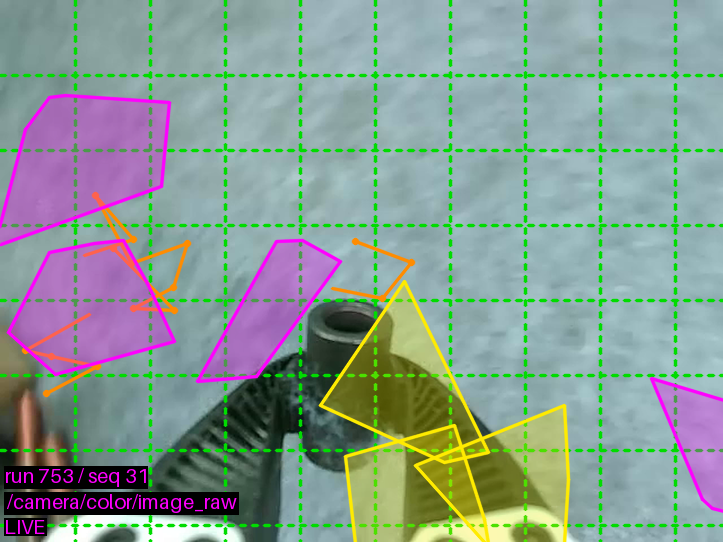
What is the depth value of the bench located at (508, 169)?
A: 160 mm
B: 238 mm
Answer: A
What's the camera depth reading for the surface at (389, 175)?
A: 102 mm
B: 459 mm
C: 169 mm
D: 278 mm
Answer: C
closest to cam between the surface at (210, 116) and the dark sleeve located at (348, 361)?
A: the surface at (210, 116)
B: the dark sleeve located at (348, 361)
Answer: B
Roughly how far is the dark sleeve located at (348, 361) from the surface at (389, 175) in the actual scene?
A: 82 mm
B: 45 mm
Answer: A
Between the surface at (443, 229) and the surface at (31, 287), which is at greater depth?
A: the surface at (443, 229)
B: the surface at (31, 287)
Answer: B
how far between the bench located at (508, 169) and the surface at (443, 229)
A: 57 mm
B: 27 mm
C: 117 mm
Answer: B
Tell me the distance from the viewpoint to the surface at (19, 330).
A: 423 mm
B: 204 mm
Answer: B
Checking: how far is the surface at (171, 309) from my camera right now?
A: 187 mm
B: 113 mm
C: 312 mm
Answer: A
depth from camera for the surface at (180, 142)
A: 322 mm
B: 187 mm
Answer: B
